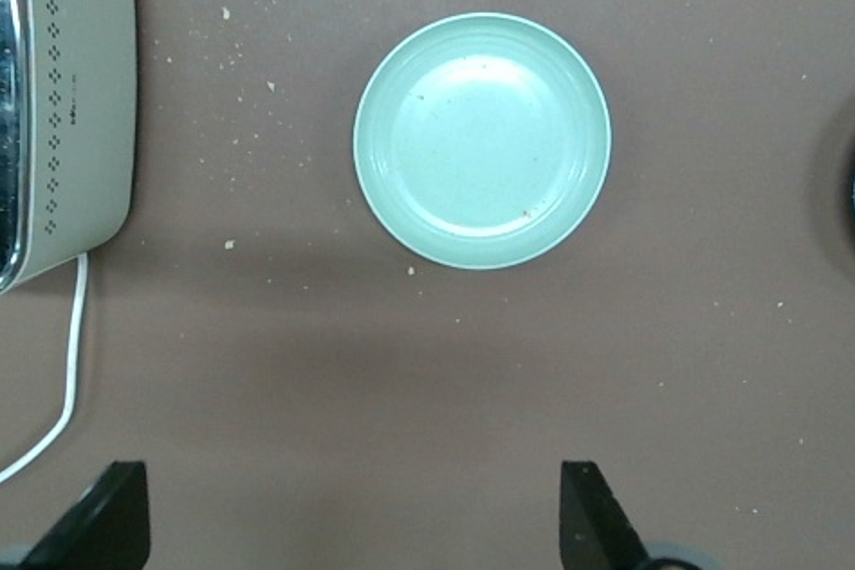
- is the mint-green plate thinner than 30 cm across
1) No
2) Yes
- 2
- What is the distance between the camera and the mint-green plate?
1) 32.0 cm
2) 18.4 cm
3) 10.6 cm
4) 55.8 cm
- 4
